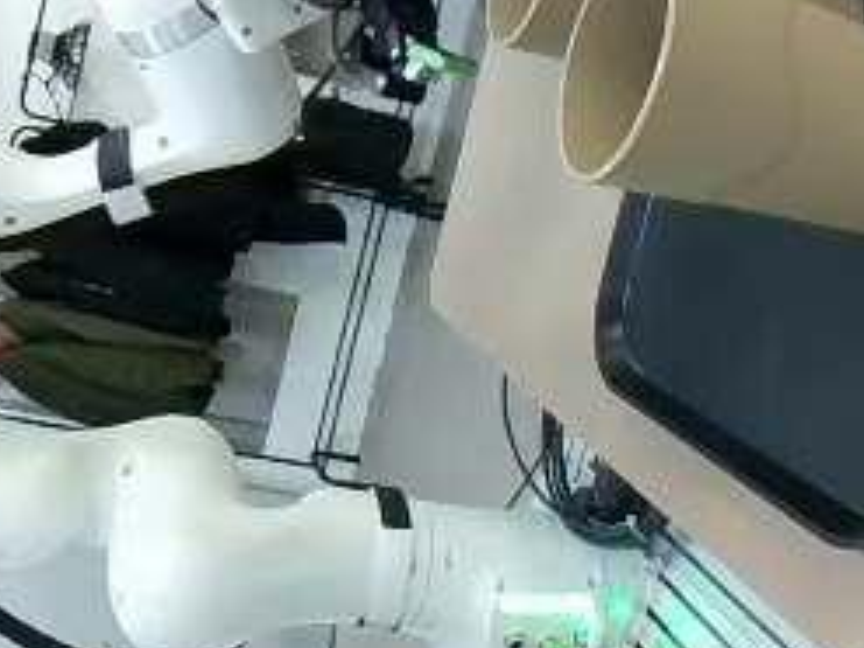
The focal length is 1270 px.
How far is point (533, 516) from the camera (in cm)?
102.0
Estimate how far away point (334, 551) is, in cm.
93.9
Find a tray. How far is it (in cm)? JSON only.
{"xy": [809, 355], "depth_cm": 55.3}
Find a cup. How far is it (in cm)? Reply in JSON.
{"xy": [722, 85], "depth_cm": 38.2}
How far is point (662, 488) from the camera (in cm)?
66.2
